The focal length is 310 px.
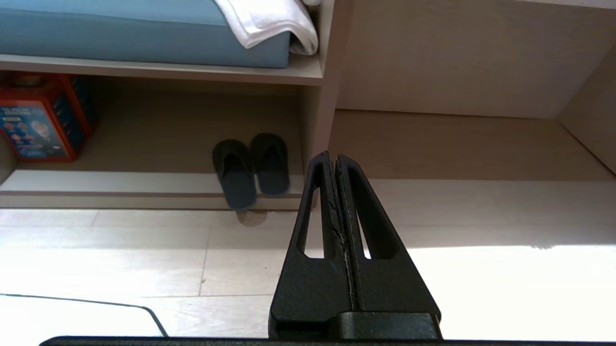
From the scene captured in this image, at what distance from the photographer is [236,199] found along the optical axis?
807mm

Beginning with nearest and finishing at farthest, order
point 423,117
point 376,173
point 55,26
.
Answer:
1. point 55,26
2. point 376,173
3. point 423,117

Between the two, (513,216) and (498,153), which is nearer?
(513,216)

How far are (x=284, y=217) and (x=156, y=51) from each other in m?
0.523

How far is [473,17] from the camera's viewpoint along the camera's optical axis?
105.0 cm

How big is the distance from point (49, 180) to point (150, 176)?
0.250 m

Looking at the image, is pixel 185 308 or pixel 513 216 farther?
pixel 513 216

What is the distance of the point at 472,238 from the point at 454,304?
0.237 metres

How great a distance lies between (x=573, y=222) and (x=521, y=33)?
679 mm

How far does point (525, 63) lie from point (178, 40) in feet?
4.157

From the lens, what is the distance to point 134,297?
0.701m

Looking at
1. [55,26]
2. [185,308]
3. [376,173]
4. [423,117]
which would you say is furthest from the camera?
[423,117]

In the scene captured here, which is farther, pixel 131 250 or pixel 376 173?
pixel 376 173

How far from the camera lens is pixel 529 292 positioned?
0.816 metres

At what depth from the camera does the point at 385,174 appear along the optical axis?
1.063 metres

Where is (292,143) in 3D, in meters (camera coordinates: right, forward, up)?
(-0.052, 1.004, 0.091)

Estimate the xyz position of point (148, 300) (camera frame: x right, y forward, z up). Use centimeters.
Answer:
(-36.4, 69.9, -29.3)

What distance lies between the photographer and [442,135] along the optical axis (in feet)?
4.093

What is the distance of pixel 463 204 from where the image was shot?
1.007m

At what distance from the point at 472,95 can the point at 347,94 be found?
531 mm

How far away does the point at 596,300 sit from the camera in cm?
82.1

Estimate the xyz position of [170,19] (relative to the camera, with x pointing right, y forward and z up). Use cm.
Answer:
(-24.9, 55.7, 27.3)

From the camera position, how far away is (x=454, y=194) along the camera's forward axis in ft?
3.378
